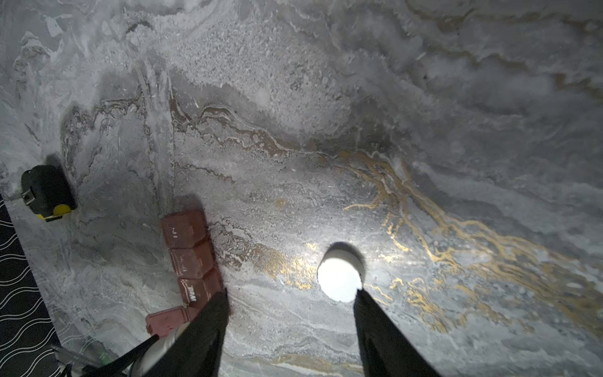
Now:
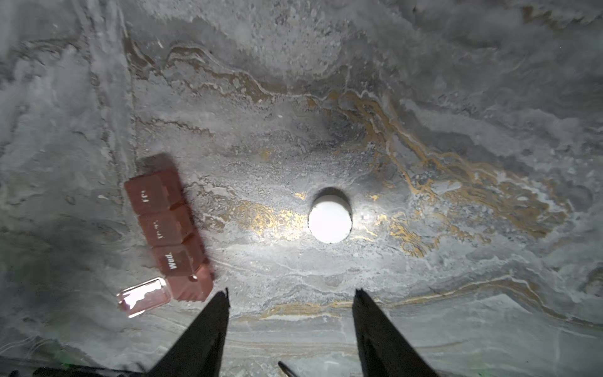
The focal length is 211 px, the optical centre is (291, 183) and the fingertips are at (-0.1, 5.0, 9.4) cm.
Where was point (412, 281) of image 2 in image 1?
[435, 358]
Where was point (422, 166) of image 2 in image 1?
[441, 233]
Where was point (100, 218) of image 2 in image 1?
[142, 242]
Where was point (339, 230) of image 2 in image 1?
[348, 289]
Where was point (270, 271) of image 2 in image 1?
[281, 317]
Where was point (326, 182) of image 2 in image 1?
[337, 236]
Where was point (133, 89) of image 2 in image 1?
[174, 139]
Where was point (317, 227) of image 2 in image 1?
[326, 282]
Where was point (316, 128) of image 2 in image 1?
[327, 184]
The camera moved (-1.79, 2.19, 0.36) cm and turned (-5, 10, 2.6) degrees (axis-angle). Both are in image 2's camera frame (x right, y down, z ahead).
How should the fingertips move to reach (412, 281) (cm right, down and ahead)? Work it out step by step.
In image 1: (435, 358)
Lens distortion: small, but non-square pixels can throw off triangulation
Depth by eye: about 15.7 cm
Right of the camera: about 9.0 cm
Down from the camera: about 6.9 cm
Offset = (right, down, depth) - fingertips = (9.0, 6.9, 15.7) - (-0.1, 5.0, 9.4) = (9.1, 1.9, 6.3) cm
Would the fingertips close on that exact spot? no
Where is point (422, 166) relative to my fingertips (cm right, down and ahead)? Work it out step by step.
In image 1: (441, 233)
Lens distortion: small, but non-square pixels can throw off triangulation
Depth by eye: about 13.4 cm
Right of the camera = (x - centre x) * depth / focal length = (422 - 291) * 13.4 / 211 = 8.3 cm
Down from the camera = (y - centre y) * depth / focal length = (166 - 183) * 13.4 / 211 = -1.1 cm
Offset = (right, down, depth) - fingertips = (8.3, -1.1, 13.4) - (-0.1, 5.0, 9.4) = (8.4, -6.1, 4.0) cm
Would the fingertips close on that exact spot? no
